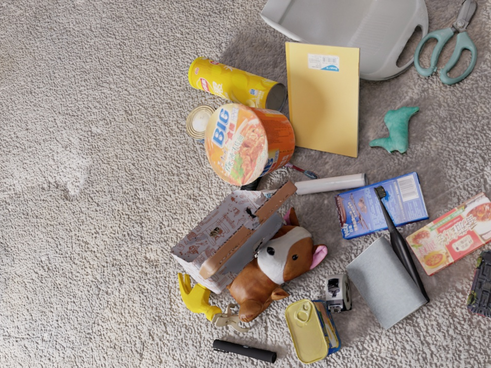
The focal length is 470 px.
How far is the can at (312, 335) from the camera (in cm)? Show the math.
Opposite edges: (301, 299), (322, 359)
Actual span parallel to the image plane ≈ 11.0 cm
Span in the image = √((322 - 301)² + (359 - 299)²) = 64 px
Depth = focal length · actual span / span in the image = 470 · 11.0 / 64 = 80.8 cm
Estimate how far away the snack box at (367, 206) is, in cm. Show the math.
Opposite edges: (338, 216), (423, 194)
Actual span parallel to the image plane ≈ 15.7 cm
Span in the image = √((423 - 338)² + (216 - 194)²) = 88 px
Depth = focal length · actual span / span in the image = 470 · 15.7 / 88 = 83.9 cm
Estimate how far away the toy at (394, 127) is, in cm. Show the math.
Opposite edges: (404, 106), (390, 153)
Actual span parallel to the image plane ≈ 9.0 cm
Span in the image = √((404 - 390)² + (153 - 106)²) = 49 px
Depth = focal length · actual span / span in the image = 470 · 9.0 / 49 = 86.3 cm
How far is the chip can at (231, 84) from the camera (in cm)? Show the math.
Opposite edges: (188, 68), (285, 101)
Actual span parallel to the image plane ≈ 21.6 cm
Span in the image = √((285 - 188)² + (101 - 68)²) = 102 px
Depth = focal length · actual span / span in the image = 470 · 21.6 / 102 = 99.5 cm
